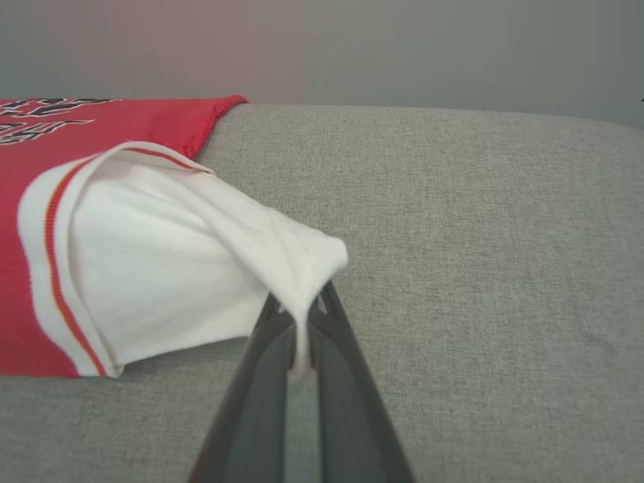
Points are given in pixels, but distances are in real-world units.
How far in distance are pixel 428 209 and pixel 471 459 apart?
121 mm

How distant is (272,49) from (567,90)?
1.075ft

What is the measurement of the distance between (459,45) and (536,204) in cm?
22.5

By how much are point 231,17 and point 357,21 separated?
132mm

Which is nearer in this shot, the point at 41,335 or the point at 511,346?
the point at 41,335

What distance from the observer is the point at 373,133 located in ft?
0.752

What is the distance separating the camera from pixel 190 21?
1.116 ft

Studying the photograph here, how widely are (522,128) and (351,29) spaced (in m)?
0.198

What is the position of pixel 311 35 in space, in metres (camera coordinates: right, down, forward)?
(-0.011, -0.219, 0.346)

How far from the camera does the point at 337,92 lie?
15.90 inches

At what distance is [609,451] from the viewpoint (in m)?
0.143

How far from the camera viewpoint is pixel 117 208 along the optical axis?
0.095 m

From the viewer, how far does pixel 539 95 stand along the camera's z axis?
383 mm

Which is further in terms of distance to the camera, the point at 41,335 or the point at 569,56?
the point at 569,56

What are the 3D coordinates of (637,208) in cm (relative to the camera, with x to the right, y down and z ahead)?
(19.4, -2.0, 21.3)

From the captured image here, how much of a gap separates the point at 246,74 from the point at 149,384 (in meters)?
0.371

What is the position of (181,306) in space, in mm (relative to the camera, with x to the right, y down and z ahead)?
(-47, 22, 106)

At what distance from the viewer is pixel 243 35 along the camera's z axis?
35.0cm

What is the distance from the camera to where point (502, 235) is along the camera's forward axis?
19.0 centimetres

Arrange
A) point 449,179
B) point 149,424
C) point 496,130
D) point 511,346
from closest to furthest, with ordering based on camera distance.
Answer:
point 149,424 < point 511,346 < point 449,179 < point 496,130

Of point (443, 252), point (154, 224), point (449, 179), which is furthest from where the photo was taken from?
point (449, 179)

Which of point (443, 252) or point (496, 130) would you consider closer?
point (443, 252)

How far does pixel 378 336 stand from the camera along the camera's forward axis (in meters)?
0.155
